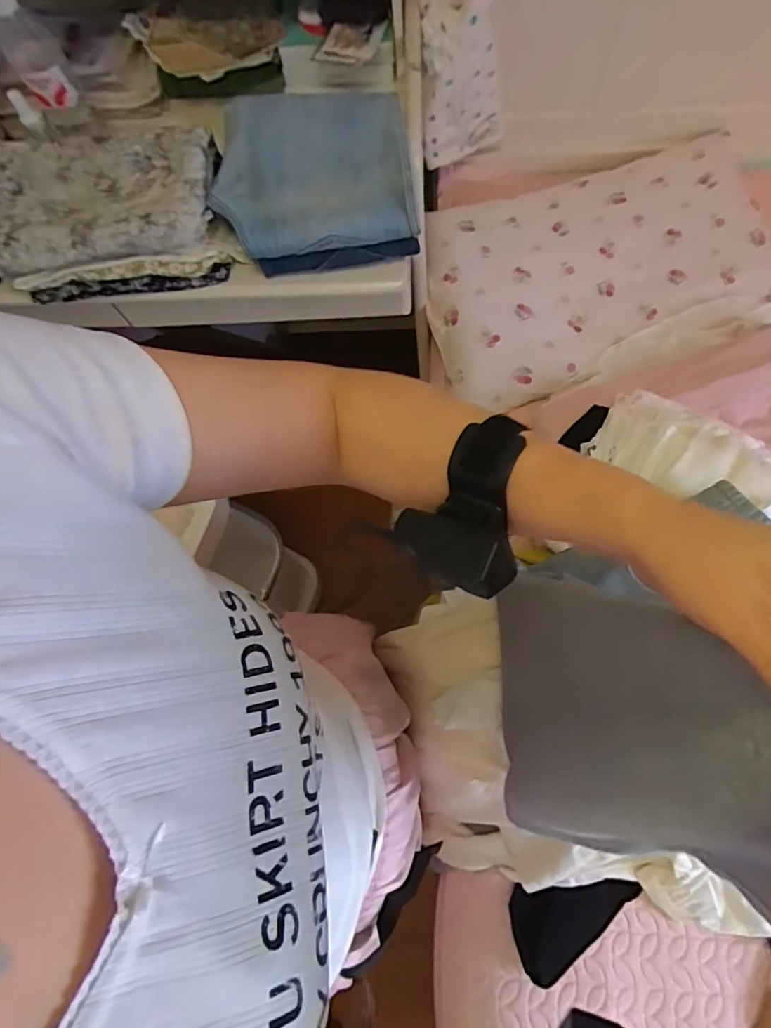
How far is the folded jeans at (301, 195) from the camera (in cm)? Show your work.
Edges: (209, 195), (416, 195)
Actual span ≈ 30.7 cm
Span in pixels = 416 − 209 = 207 px
Focal length ≈ 540 px
Distance from the camera = focal length × actual span / span in pixels = 540 × 30.7 / 207 = 80.1 cm
